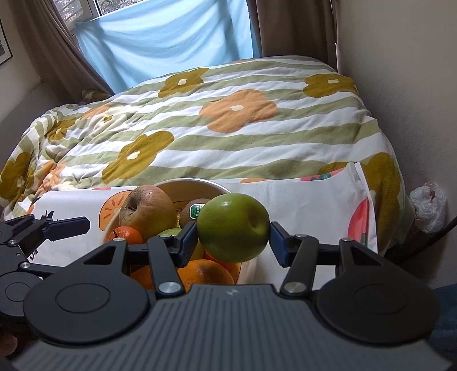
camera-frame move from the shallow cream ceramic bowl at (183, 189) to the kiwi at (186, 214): 1.4 centimetres right, 2.4 centimetres down and 5.0 centimetres back
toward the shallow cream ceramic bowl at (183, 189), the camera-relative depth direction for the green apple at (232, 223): farther
